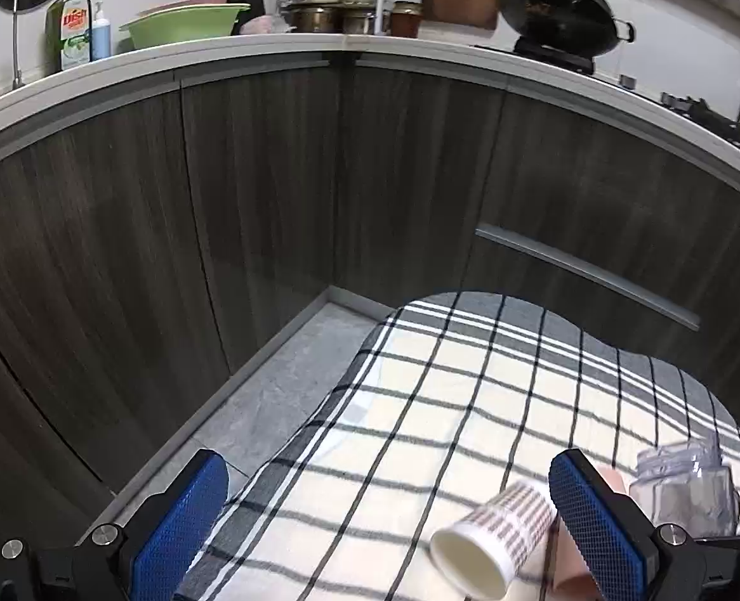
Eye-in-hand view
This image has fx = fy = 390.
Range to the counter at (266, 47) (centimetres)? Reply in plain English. Looking through the camera, the counter at (266, 47) is about 56.5 cm away.
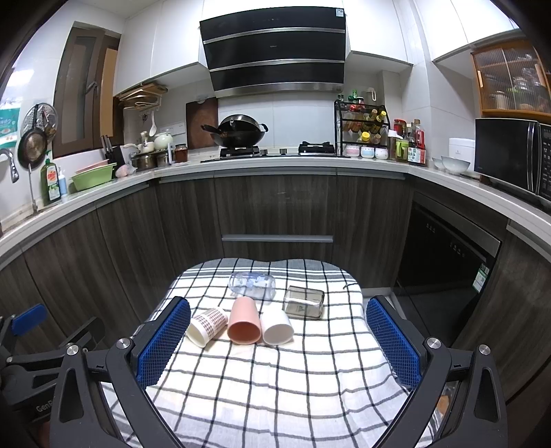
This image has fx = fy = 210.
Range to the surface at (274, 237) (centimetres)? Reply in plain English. Looking through the camera, the surface at (274, 237) is about 109.6 cm away.
